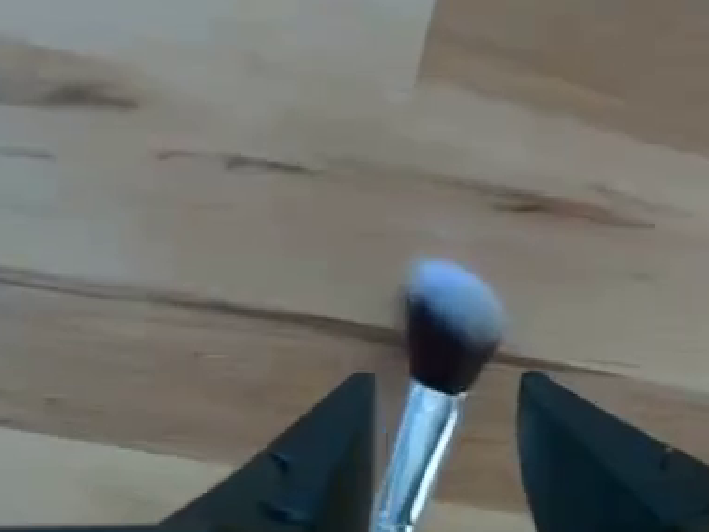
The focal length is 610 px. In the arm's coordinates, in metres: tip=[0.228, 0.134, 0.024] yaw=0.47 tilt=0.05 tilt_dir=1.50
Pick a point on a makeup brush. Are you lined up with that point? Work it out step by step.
Makeup brush: pixel (454, 307)
Going straight down, the gripper lands at: (439, 326)
Error right in the picture ≈ 0.004 m
Error up in the picture ≈ 0.004 m
Picture right, in the arm's axes = (cos(yaw), sin(yaw)) = (cos(0.47), sin(0.47)) = (0.892, 0.453)
Picture up, in the arm's axes = (-sin(yaw), cos(yaw)) = (-0.453, 0.892)
Move = error right × picture right + error up × picture up = 0.004 × (0.892, 0.453) + 0.004 × (-0.453, 0.892) = (0.002, 0.005) m
Goal = tip + move = (0.228, 0.134) + (0.002, 0.005) = (0.230, 0.139) m
Length of the move = √(0.002² + 0.005²) = 0.005 m
Lined up (within 0.02 m)? 0.005 < 0.02, so yes
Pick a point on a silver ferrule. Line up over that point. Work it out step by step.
Silver ferrule: pixel (433, 406)
Going straight down, the gripper lands at: (439, 326)
Error right in the picture ≈ -0.001 m
Error up in the picture ≈ -0.020 m
Picture right, in the arm's axes = (cos(yaw), sin(yaw)) = (cos(0.47), sin(0.47)) = (0.892, 0.453)
Picture up, in the arm's axes = (-sin(yaw), cos(yaw)) = (-0.453, 0.892)
Move = error right × picture right + error up × picture up = -0.001 × (0.892, 0.453) + (-0.020) × (-0.453, 0.892) = (0.008, -0.018) m
Goal = tip + move = (0.228, 0.134) + (0.008, -0.018) = (0.236, 0.116) m
Length of the move = √(0.008² + (-0.018)²) = 0.01970 m
Already lined up (within 0.02 m)? 0.01970 < 0.02, so yes
